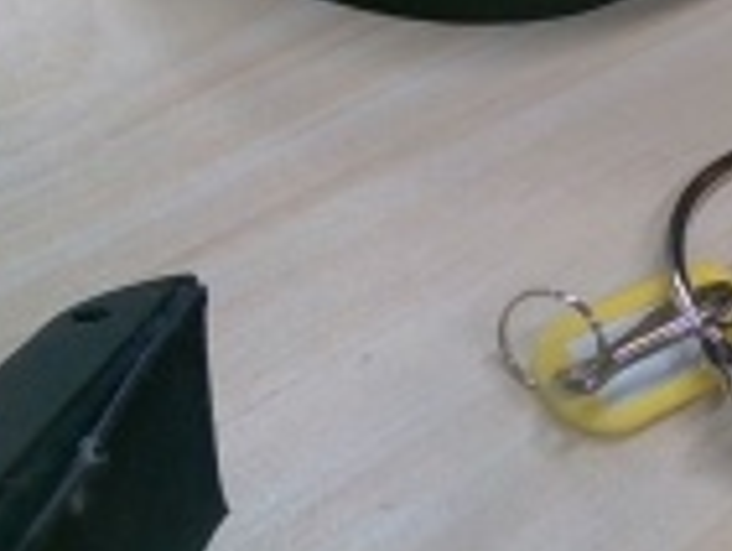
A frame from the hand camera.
1. In this picture, how far from the camera is the surface at 49,137? A rough figure will do.
0.19 m
2. In this picture, how far from the camera is the surface at 23,75? A rough figure will do.
0.20 m
3. In this picture, how far from the camera is the surface at 386,75? A rough figure will do.
0.21 m
4. In this picture, how far from the camera is the surface at 532,28? A rough figure will do.
0.23 m
